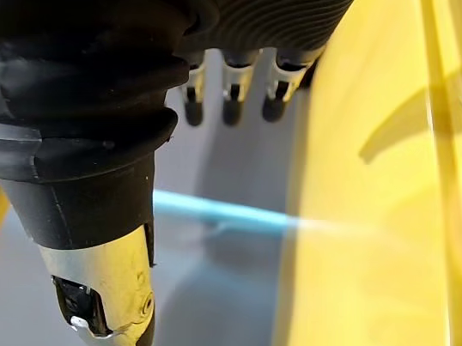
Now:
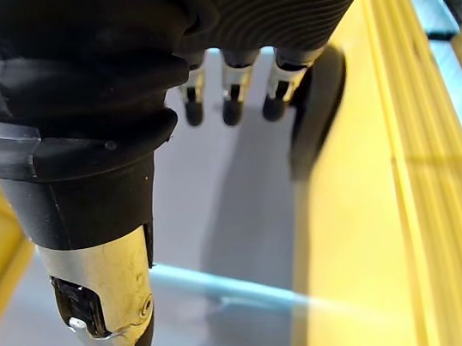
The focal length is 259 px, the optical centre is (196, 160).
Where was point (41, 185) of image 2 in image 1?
on the gripper
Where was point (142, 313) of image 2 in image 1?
on the gripper
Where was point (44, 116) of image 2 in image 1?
on the gripper
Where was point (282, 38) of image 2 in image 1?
on the gripper
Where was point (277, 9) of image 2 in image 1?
on the gripper
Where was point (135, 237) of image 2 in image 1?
on the gripper
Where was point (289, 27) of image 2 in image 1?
on the gripper
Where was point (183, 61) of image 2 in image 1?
on the gripper
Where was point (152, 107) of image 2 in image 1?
on the gripper
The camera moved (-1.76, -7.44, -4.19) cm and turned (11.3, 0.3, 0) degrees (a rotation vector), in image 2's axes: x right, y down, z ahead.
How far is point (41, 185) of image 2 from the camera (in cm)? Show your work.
Same point in image 1: it moves with the camera, so can't triangulate
Depth by eye ≈ 6.0 cm
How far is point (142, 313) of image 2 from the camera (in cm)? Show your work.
Same point in image 1: it moves with the camera, so can't triangulate
Depth by eye ≈ 9.2 cm
